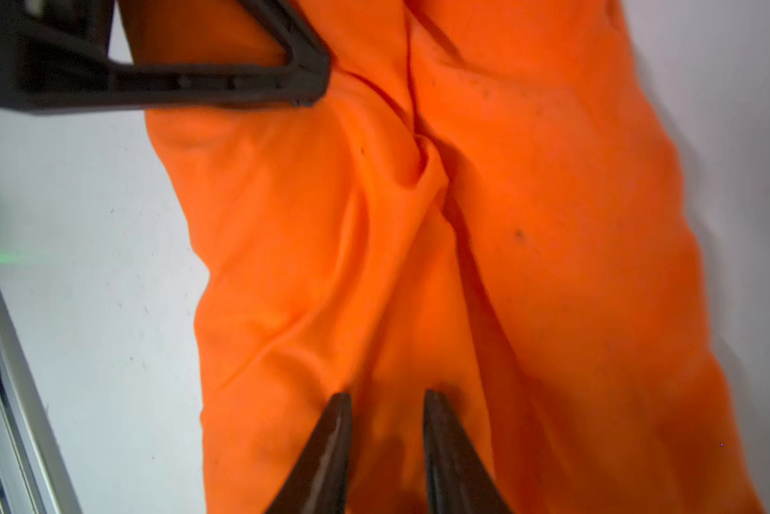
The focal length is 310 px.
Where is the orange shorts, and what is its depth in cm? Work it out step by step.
Location: (537, 244)
Edge pixels: (189, 233), (692, 233)
Apparent size = 692 − 189 = 503 px
Real size ≈ 16.2 cm
Depth = focal length × real size / apparent size = 310 × 16.2 / 503 = 10.0 cm
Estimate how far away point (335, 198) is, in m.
0.104
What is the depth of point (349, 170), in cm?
10.5
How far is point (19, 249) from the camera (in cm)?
20.0
